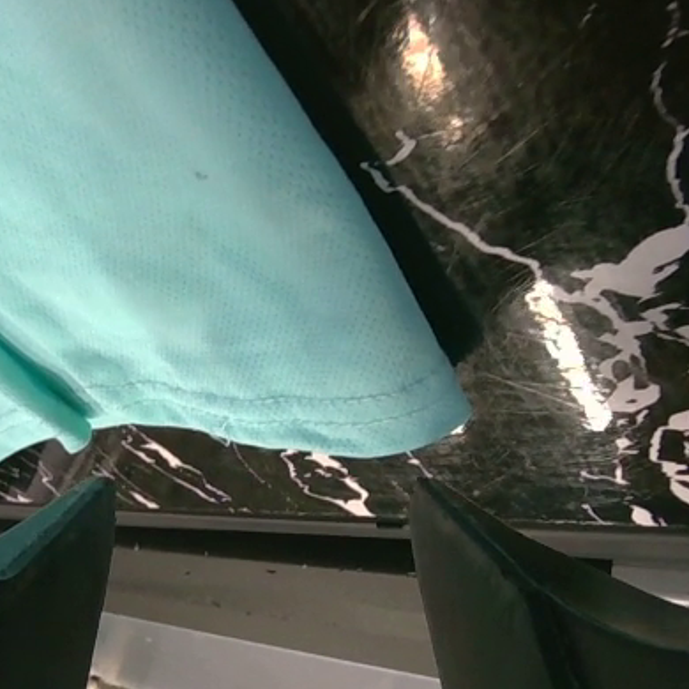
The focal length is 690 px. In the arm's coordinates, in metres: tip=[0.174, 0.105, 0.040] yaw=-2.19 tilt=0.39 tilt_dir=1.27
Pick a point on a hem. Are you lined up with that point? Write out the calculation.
Hem: pixel (280, 426)
Going straight down, the gripper lands at: (287, 431)
Error right in the image: about -0.002 m
Error up in the image: about -0.001 m
Image right, in the arm's axes = (cos(yaw), sin(yaw)) = (cos(-2.19), sin(-2.19)) = (-0.580, -0.814)
Image up, in the arm's axes = (-sin(yaw), cos(yaw)) = (0.814, -0.580)
Move = error right * image right + error up * image up = -0.002 * (-0.580, -0.814) + (-0.001) * (0.814, -0.580) = (0.000, 0.002) m
Goal = tip + move = (0.174, 0.105) + (0.000, 0.002) = (0.174, 0.107) m
Length of the move = sqrt(0.000^2 + 0.002^2) = 0.002 m
Lined up (within 0.02 m)? 0.002 < 0.02, so yes
